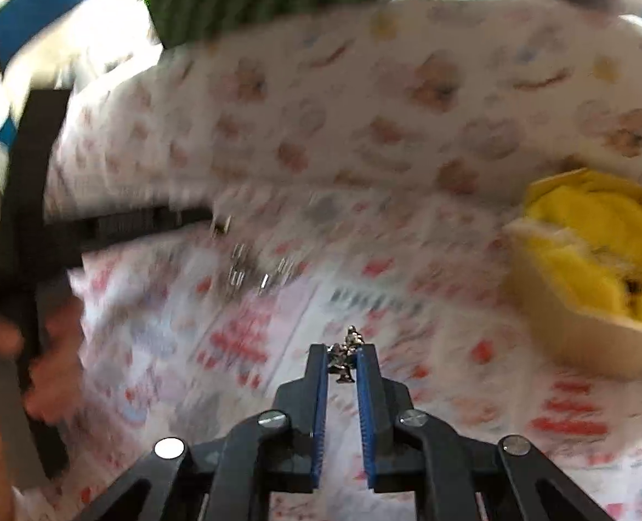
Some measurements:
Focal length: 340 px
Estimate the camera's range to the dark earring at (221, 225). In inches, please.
10.3 in
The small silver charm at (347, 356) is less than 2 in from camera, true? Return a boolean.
False
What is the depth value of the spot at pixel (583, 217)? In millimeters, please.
157 mm
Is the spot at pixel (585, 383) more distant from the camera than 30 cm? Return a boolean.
False
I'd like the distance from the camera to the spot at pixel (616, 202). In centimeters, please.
14.9 cm
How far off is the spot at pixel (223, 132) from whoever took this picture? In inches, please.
10.6 in
